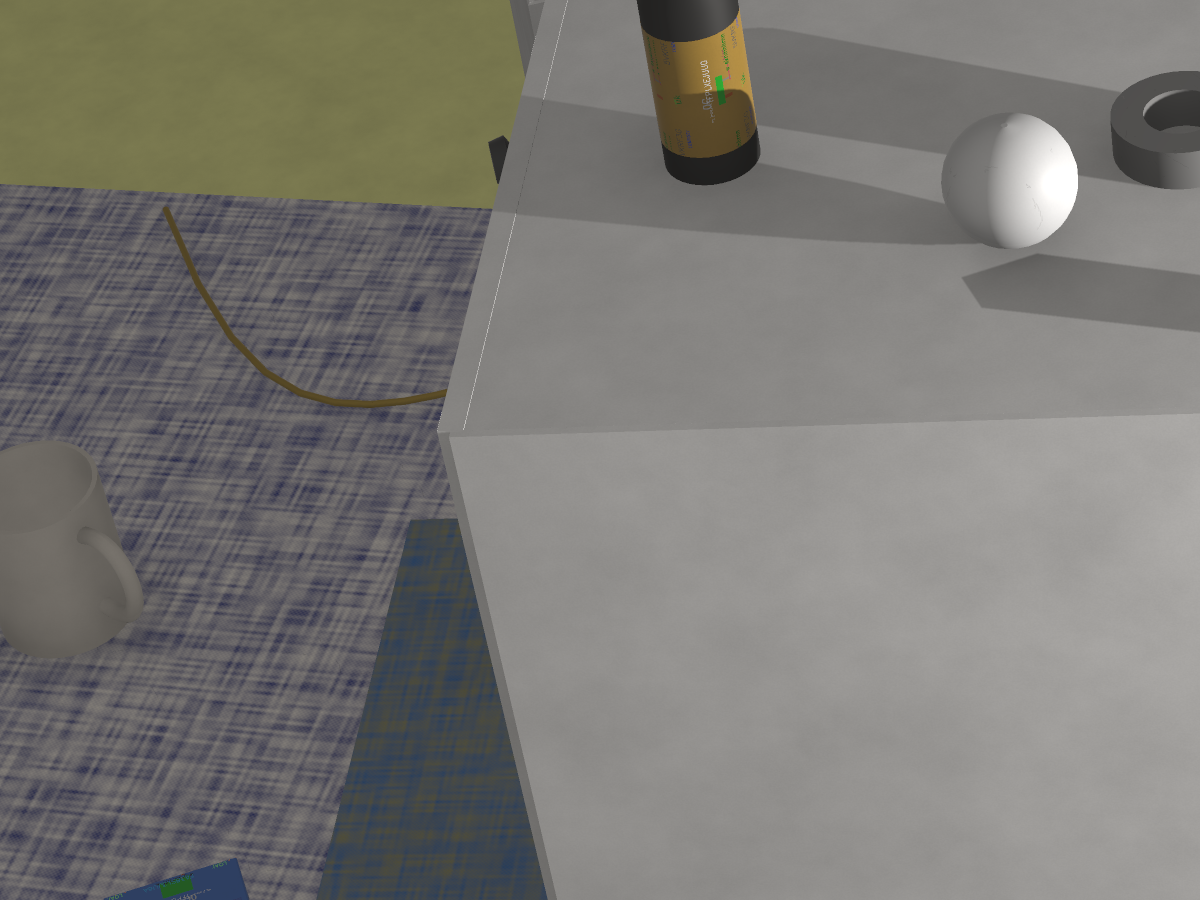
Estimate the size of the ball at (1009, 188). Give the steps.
True size ~ 5.6 cm
Edges: (1009, 112), (1009, 248)
Apparent size = 248 - 112 = 136 px
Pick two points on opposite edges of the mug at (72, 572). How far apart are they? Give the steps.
True size ~ 12.2 cm
Edges: (72, 444), (72, 655)
Apparent size = 655 - 444 = 211 px
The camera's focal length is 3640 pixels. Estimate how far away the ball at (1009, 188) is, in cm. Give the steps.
Distance from the camera = focal length * true size / apparent size = 3640 * 5.6 / 136 = 149.9 cm
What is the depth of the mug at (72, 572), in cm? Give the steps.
Distance from the camera = focal length * true size / apparent size = 3640 * 12.2 / 211 = 210.5 cm
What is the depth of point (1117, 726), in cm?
154.9
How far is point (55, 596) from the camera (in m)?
2.078
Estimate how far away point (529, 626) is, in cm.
155.5
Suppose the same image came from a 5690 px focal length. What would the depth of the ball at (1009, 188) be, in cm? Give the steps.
Distance from the camera = focal length * true size / apparent size = 5690 * 5.6 / 136 = 234.3 cm
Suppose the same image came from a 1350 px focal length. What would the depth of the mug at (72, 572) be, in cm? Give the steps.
Distance from the camera = focal length * true size / apparent size = 1350 * 12.2 / 211 = 78.1 cm
